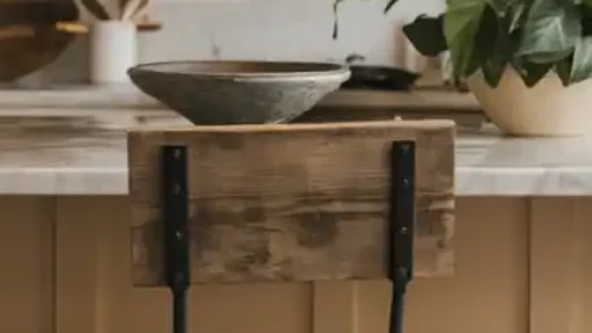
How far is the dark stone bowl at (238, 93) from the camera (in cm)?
297.3
